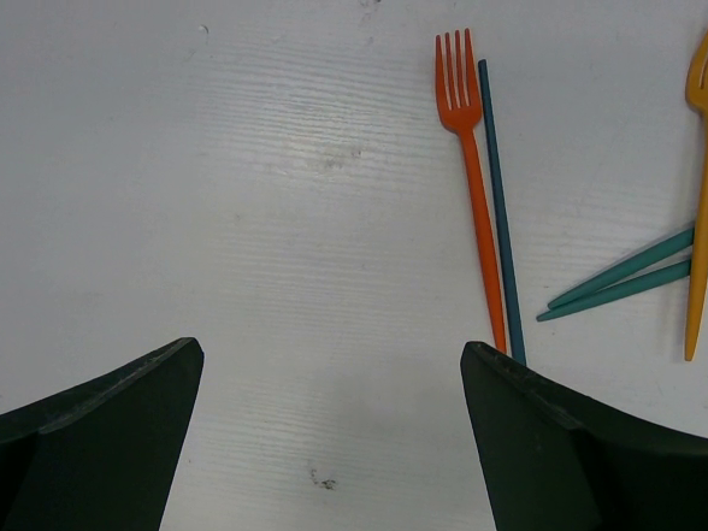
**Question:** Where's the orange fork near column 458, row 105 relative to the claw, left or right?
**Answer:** right

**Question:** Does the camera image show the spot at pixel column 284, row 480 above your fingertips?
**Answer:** nope

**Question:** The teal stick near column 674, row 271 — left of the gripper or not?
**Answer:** nope

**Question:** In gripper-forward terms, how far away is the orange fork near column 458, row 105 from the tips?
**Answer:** 16 centimeters

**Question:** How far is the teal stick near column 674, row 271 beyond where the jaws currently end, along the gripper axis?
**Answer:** 9 centimeters

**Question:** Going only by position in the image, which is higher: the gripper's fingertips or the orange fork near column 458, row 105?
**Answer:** the orange fork near column 458, row 105

